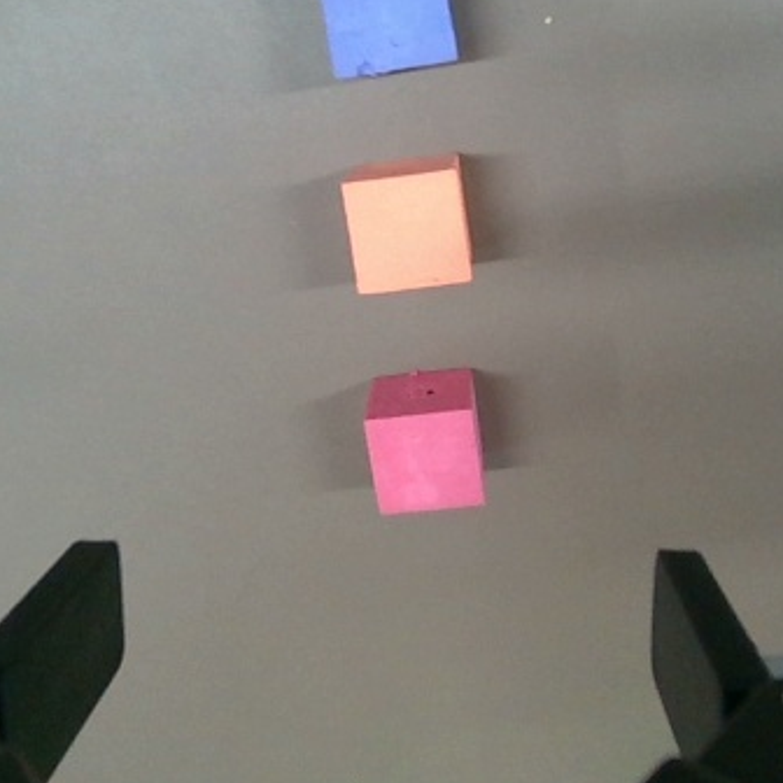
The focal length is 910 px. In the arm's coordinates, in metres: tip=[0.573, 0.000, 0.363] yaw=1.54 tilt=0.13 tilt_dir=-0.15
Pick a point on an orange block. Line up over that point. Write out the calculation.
Orange block: at (408, 229)
Going straight down, the gripper lands at: (434, 252)
Error right in the picture ~ -0.013 m
Error up in the picture ~ 0.013 m
Picture right, in the arm's axes = (cos(yaw), sin(yaw)) = (cos(1.54), sin(1.54)) = (0.031, 1.000)
Picture up, in the arm's axes = (-sin(yaw), cos(yaw)) = (-1.000, 0.031)
Move = error right * picture right + error up * picture up = -0.013 * (0.031, 1.000) + 0.013 * (-1.000, 0.031) = (-0.013, -0.013) m
New position = tip + move = (0.573, 0.000) + (-0.013, -0.013) = (0.560, -0.013) m
Distance to move = sqrt((-0.013)**2 + (-0.013)**2) = 0.018 m
Lined up before moving (within 0.02 m)? 0.018 < 0.02, so yes
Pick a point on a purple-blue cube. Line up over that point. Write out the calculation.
Purple-blue cube: at (383, 8)
Going straight down, the gripper lands at: (434, 252)
Error right in the picture ~ -0.023 m
Error up in the picture ~ 0.122 m
Picture right, in the arm's axes = (cos(yaw), sin(yaw)) = (cos(1.54), sin(1.54)) = (0.031, 1.000)
Picture up, in the arm's axes = (-sin(yaw), cos(yaw)) = (-1.000, 0.031)
Move = error right * picture right + error up * picture up = -0.023 * (0.031, 1.000) + 0.122 * (-1.000, 0.031) = (-0.123, -0.019) m
New position = tip + move = (0.573, 0.000) + (-0.123, -0.019) = (0.450, -0.019) m
Distance to move = sqrt((-0.123)**2 + (-0.019)**2) = 0.124 m
Lined up before moving (within 0.02 m)? 0.124 >= 0.02, so no
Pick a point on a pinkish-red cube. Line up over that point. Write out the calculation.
Pinkish-red cube: at (422, 441)
Going straight down, the gripper lands at: (434, 252)
Error right in the picture ~ -0.010 m
Error up in the picture ~ -0.108 m
Picture right, in the arm's axes = (cos(yaw), sin(yaw)) = (cos(1.54), sin(1.54)) = (0.031, 1.000)
Picture up, in the arm's axes = (-sin(yaw), cos(yaw)) = (-1.000, 0.031)
Move = error right * picture right + error up * picture up = -0.010 * (0.031, 1.000) + (-0.108) * (-1.000, 0.031) = (0.108, -0.013) m
New position = tip + move = (0.573, 0.000) + (0.108, -0.013) = (0.681, -0.013) m
Distance to move = sqrt(0.108**2 + (-0.013)**2) = 0.109 m
Lined up before moving (within 0.02 m)? 0.109 >= 0.02, so no
